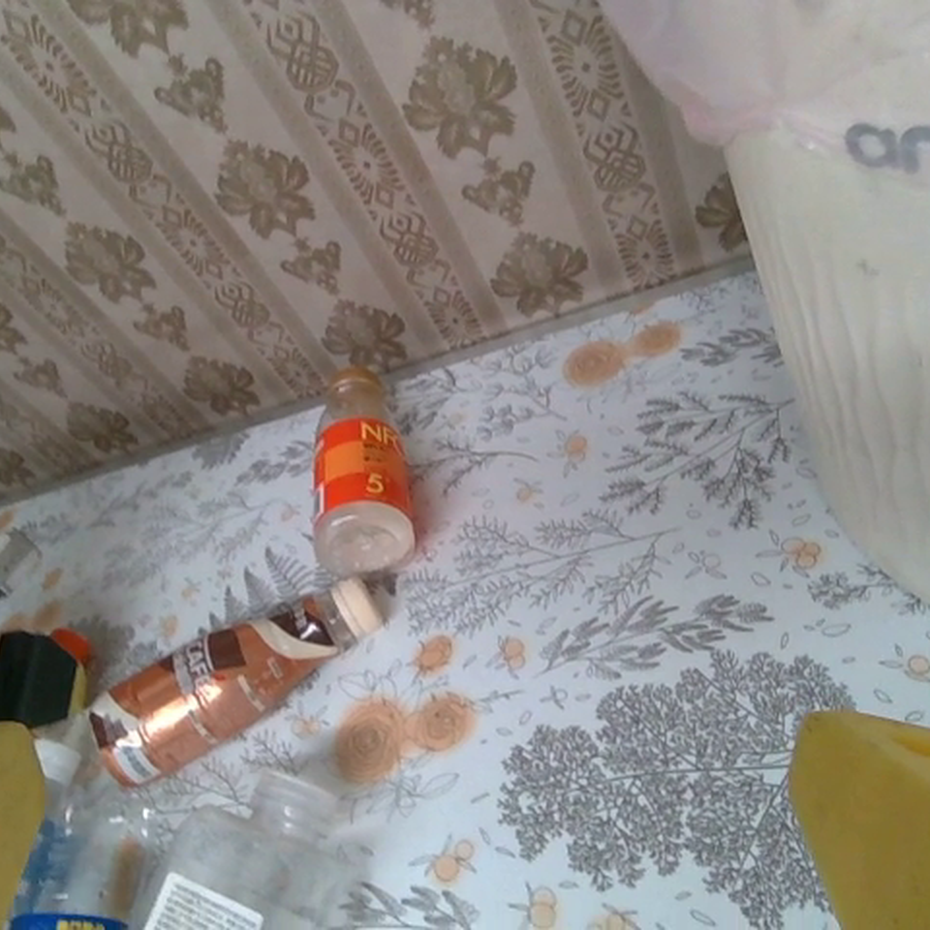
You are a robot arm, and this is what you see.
Operator: If this image were split down the middle into two tiles, which tile would hold the part of the bin at column 886, row 330, left or right?
(1) left
(2) right
Robot: 2
Operator: If this photo were rotated 180 degrees, which side would the coppery brown-labelled bottle at column 212, row 692 be on, right or left?
(1) right
(2) left
Robot: 1
Operator: Sweeping a vertical line from the image's left edge toward its right, would it reach the orange-labelled bottle at column 361, row 471 before the coppery brown-labelled bottle at column 212, row 692?
(1) yes
(2) no
Robot: 2
Operator: After a quarter turn clockwise of the image, which of the coppery brown-labelled bottle at column 212, row 692 or the orange-labelled bottle at column 361, row 471 lies closer to the right edge?
(1) the orange-labelled bottle
(2) the coppery brown-labelled bottle
Robot: 1
